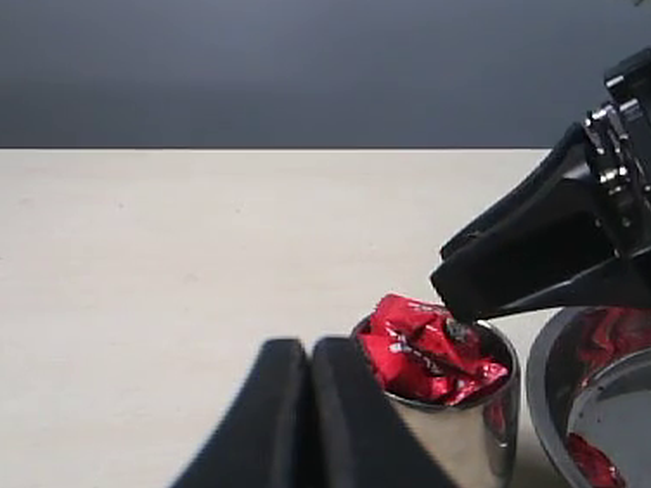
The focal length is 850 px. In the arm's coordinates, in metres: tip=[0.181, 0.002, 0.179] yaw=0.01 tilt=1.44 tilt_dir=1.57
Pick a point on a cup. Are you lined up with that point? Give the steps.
Cup: pixel (463, 426)
Spot straight below the gripper: below the image
Offset right in the image: about 0.073 m
Offset up in the image: about 0.161 m
Image right, in the arm's axes = (cos(yaw), sin(yaw)) = (cos(0.01), sin(0.01)) = (1.000, 0.010)
Image up, in the arm's axes = (-sin(yaw), cos(yaw)) = (-0.010, 1.000)
Move = offset right * image right + offset up * image up = 0.073 * (1.000, 0.010) + 0.161 * (-0.010, 1.000) = (0.071, 0.162) m
Target = tip + move = (0.181, 0.002) + (0.071, 0.162) = (0.252, 0.164) m
Length of the move = sqrt(0.071^2 + 0.162^2) = 0.177 m
Lined up (within 0.02 m)? 0.177 >= 0.02, so no
